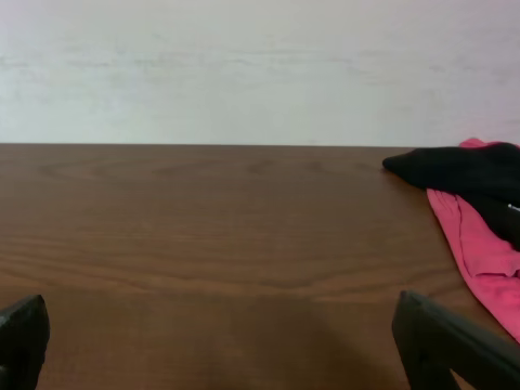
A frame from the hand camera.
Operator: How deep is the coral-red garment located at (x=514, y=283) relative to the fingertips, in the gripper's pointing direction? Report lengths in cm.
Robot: 17.4
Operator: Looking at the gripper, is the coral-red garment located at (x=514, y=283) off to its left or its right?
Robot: right
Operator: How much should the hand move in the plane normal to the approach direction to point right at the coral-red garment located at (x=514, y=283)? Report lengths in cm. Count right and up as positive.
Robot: 25.8, -12.6
